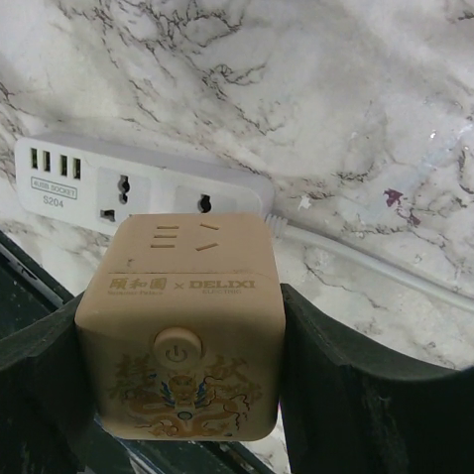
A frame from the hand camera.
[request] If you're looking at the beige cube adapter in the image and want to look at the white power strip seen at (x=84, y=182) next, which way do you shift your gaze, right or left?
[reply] Left.
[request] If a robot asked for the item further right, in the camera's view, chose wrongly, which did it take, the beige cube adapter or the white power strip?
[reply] The white power strip.
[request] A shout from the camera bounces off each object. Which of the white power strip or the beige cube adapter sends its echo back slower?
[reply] The white power strip.
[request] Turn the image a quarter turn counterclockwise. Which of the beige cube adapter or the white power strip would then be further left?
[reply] The white power strip.
